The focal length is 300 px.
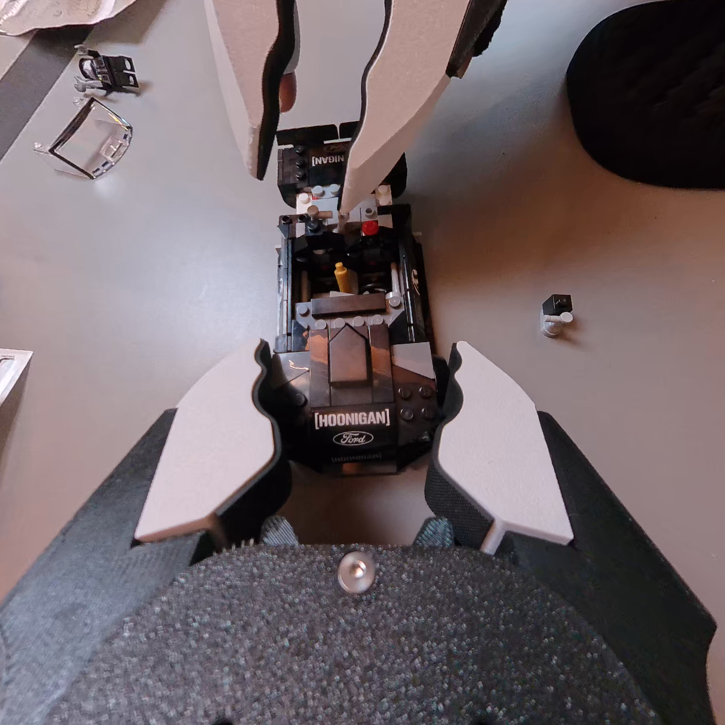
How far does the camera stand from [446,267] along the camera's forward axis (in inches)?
6.41

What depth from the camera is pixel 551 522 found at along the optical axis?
0.199 feet

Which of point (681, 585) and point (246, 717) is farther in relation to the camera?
point (681, 585)

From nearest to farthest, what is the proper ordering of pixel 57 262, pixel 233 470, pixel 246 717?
1. pixel 246 717
2. pixel 233 470
3. pixel 57 262

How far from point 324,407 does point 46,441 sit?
145 millimetres

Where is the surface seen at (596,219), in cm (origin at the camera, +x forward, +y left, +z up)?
(16.5, -12.7, 7.8)

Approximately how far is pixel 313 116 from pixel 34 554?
0.916 ft

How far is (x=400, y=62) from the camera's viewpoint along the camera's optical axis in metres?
0.10

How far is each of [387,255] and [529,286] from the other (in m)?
0.08

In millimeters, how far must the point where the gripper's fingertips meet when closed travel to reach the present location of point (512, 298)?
82

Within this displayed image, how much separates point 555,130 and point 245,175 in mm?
192

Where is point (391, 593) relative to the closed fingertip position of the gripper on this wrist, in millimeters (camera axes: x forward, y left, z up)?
(-97, -6, -45)

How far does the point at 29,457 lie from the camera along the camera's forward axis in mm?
146

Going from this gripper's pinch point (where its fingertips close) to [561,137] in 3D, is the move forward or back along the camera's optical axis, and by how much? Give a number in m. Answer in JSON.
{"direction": "forward", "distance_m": 0.039}

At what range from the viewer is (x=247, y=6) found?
0.09 meters

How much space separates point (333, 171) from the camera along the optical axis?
0.15m

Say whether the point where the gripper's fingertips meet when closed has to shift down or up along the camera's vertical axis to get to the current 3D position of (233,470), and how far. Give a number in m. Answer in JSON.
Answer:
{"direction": "down", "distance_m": 0.034}

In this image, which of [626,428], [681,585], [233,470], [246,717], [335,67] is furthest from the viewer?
[335,67]

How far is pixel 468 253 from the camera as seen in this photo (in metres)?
0.16

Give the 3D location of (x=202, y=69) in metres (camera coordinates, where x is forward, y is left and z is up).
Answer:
(0.223, 0.117, 0.214)

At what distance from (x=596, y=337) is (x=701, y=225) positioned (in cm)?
8.9

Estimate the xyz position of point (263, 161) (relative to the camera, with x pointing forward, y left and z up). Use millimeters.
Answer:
(117, 38, 77)

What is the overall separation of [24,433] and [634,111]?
354 millimetres

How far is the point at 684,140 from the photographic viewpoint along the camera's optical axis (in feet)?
0.51

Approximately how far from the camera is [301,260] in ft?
0.47

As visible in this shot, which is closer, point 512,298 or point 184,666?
point 184,666

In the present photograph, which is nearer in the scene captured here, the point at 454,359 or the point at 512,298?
the point at 454,359
